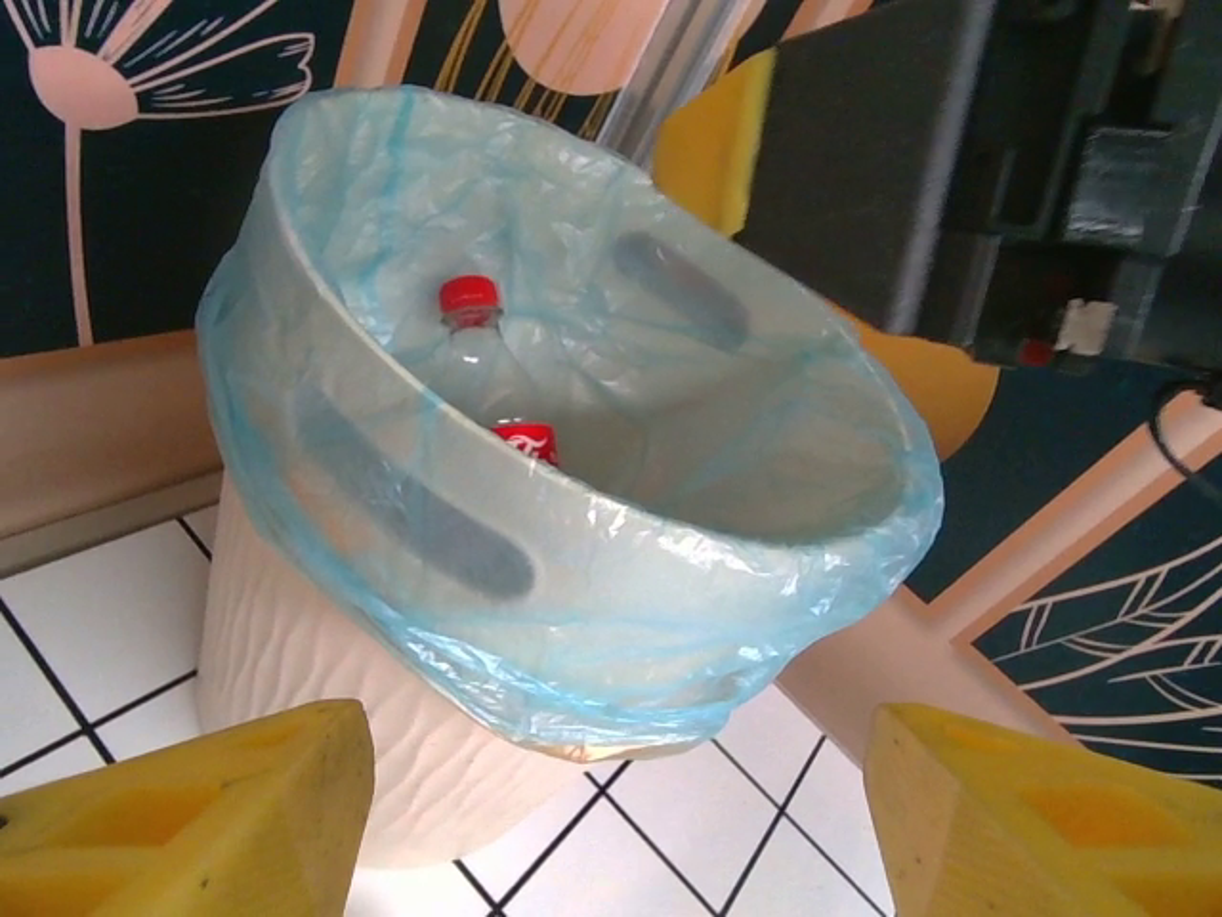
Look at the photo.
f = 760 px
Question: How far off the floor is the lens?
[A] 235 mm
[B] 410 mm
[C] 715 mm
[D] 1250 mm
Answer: [B] 410 mm

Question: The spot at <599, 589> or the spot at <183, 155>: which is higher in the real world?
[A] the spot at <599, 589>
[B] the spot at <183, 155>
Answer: [A] the spot at <599, 589>

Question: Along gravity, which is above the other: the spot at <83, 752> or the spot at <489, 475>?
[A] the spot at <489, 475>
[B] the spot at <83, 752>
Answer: [A] the spot at <489, 475>

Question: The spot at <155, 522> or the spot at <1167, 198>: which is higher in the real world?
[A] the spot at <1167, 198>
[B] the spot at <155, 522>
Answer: [A] the spot at <1167, 198>

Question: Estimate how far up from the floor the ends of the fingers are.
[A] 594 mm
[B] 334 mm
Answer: [B] 334 mm

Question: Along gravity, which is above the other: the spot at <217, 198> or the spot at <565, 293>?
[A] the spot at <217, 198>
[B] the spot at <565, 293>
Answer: [B] the spot at <565, 293>

